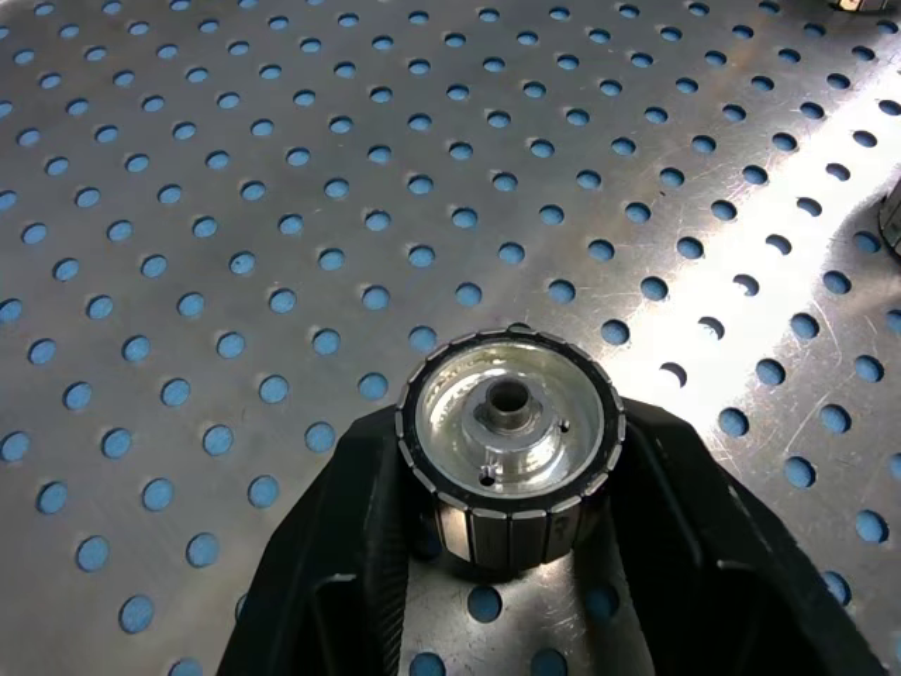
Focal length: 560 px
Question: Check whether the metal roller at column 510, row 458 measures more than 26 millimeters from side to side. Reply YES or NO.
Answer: YES

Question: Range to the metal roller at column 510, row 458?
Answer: 88 millimeters

